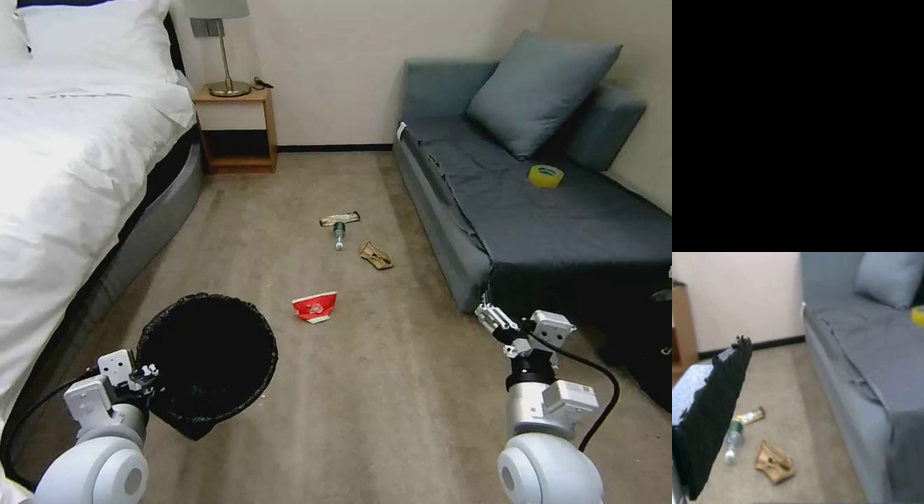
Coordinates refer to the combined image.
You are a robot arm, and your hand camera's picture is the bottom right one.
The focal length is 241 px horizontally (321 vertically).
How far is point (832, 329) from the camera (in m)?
1.020
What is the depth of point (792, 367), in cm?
162.5
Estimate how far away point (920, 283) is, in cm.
127.5
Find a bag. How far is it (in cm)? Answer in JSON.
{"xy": [774, 462], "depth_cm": 86.4}
